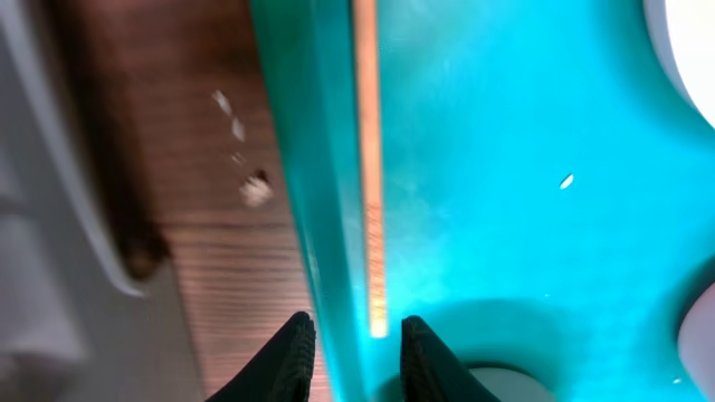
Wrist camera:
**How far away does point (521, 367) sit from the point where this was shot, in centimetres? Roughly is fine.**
Depth: 19 cm.

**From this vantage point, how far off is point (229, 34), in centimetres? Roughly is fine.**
12 cm or so.

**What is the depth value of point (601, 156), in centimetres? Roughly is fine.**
The camera is 14 cm from point (601, 156).

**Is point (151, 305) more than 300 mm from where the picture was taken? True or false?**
false

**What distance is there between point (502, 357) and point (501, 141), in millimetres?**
Close to 118 mm.

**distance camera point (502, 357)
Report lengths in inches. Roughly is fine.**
About 7 in.

